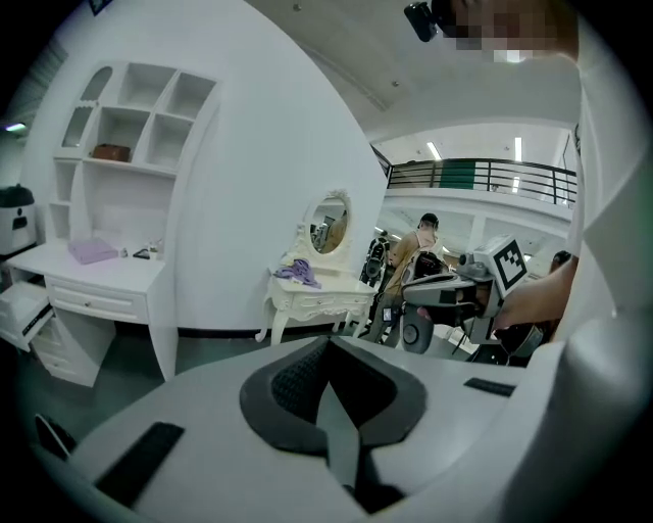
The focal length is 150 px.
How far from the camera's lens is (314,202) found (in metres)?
1.327

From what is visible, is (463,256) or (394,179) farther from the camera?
(394,179)

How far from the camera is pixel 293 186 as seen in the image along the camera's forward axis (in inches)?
47.38

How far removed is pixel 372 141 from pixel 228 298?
5803mm

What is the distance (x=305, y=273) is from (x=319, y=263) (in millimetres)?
417

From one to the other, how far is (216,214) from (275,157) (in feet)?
2.055

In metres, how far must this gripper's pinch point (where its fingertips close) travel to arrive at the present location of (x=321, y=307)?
1.099

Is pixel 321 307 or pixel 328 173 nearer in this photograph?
pixel 321 307

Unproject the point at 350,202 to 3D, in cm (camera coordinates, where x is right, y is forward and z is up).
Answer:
(23.2, 152.0, 60.0)

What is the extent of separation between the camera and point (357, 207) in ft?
5.424

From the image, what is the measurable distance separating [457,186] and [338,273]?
3.520 meters

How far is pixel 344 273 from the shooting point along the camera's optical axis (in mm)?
1616

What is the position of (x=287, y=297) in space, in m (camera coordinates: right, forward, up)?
(-0.267, 0.974, -0.242)

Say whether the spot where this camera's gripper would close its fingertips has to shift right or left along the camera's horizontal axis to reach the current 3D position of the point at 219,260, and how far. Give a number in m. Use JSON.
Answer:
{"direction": "left", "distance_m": 0.841}

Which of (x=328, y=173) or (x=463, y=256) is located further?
(x=328, y=173)

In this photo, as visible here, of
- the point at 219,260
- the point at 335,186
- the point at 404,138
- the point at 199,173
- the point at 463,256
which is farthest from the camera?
the point at 404,138

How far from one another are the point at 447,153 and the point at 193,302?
5.706 m

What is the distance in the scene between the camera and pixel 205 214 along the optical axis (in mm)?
900

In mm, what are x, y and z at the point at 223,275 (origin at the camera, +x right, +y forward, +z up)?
(-830, 1091, -115)

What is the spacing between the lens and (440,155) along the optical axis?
3148 mm

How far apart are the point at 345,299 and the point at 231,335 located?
1135 millimetres

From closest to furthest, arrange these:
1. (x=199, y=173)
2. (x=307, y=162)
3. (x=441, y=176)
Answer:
(x=199, y=173), (x=307, y=162), (x=441, y=176)

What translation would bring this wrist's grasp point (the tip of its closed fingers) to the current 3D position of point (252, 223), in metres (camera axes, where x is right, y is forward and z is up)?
(-0.595, 1.001, 0.347)

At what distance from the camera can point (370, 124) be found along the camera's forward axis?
3684 millimetres

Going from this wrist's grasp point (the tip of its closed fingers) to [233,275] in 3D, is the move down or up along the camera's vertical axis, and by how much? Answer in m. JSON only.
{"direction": "down", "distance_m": 0.064}

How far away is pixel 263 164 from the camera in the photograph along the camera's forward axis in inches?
40.19

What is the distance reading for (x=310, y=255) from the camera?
144.6 centimetres
